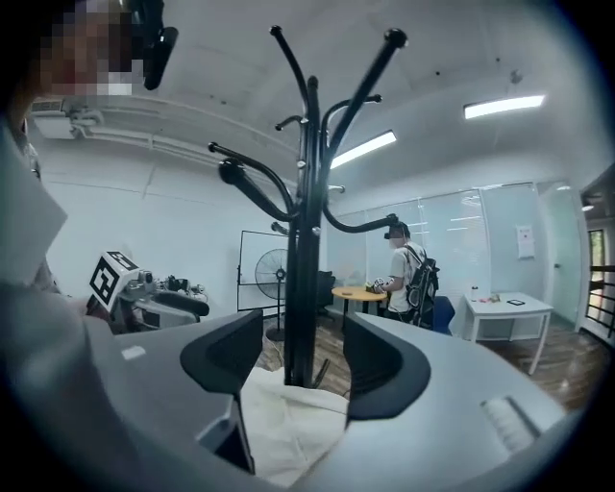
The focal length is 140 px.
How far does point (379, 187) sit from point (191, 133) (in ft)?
12.411

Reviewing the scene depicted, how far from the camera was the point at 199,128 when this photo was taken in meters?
1.844

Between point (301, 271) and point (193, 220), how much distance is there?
2620 millimetres

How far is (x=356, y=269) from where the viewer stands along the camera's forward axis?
3027mm

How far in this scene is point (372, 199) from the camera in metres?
2.898

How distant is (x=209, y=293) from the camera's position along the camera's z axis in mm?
2102

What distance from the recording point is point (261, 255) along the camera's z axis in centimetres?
248.9

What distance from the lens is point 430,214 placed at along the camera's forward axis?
2049 mm

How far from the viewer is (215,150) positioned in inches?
9.24

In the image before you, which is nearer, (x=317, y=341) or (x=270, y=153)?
(x=317, y=341)

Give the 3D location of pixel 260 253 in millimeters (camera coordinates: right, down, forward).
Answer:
(-781, 195, 2484)

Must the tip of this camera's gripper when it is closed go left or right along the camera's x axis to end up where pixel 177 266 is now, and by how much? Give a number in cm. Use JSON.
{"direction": "left", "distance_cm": 198.0}

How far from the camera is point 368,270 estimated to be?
9.237 feet

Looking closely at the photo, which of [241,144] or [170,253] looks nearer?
[170,253]

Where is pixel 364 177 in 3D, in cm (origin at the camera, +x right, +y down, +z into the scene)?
(134.6, -147.6, 301.7)

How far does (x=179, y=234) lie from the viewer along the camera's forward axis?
186.5cm

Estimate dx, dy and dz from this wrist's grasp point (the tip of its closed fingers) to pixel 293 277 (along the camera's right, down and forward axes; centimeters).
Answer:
(-0.9, -0.6, 8.5)

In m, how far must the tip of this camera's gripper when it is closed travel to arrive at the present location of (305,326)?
0.097

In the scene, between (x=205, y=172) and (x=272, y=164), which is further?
(x=272, y=164)

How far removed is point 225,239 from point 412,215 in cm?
338.8

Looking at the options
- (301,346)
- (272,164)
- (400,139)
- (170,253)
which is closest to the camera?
(301,346)

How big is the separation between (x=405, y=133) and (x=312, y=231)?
3.157 m

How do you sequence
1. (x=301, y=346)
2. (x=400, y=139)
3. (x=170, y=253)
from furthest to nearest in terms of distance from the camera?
(x=400, y=139) → (x=170, y=253) → (x=301, y=346)

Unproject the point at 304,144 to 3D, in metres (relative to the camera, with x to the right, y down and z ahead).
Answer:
(-0.002, -0.155, 0.206)

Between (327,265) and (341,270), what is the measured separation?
0.463 m

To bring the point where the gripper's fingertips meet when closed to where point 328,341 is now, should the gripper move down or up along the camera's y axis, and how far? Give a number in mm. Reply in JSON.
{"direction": "down", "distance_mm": 1501}

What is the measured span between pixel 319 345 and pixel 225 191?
3036mm
